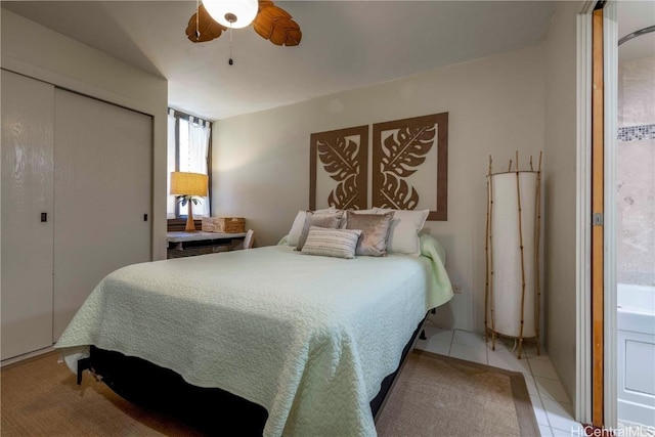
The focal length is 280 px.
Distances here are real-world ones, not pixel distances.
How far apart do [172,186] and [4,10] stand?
184 centimetres

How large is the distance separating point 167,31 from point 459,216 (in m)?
2.83

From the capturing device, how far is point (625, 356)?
1.51m

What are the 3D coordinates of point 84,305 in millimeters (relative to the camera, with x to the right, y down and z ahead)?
(-1263, 452, 1440)

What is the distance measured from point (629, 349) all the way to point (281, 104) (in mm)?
3676

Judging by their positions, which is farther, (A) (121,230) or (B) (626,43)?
(A) (121,230)

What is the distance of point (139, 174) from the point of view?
8.96ft

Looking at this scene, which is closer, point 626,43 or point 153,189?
point 626,43

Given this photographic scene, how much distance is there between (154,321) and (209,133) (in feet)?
11.4

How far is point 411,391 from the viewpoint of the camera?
1.61m

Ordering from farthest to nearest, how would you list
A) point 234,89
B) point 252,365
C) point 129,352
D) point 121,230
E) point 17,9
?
1. point 234,89
2. point 121,230
3. point 17,9
4. point 129,352
5. point 252,365

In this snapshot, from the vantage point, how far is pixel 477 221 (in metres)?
2.44

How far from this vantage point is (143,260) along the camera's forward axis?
2.79 m

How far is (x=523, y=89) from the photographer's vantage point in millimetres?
2299

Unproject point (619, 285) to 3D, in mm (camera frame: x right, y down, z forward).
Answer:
(2248, 512, 2133)

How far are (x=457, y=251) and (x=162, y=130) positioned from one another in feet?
10.4

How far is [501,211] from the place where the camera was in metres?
2.08

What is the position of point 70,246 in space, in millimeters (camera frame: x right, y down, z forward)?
(-2112, 227, 2275)

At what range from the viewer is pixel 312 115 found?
3.29 meters

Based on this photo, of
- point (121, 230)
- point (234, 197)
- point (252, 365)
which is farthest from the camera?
point (234, 197)

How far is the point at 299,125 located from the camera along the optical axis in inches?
133

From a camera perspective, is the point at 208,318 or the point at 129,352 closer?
the point at 208,318

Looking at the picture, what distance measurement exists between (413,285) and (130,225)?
8.65 feet
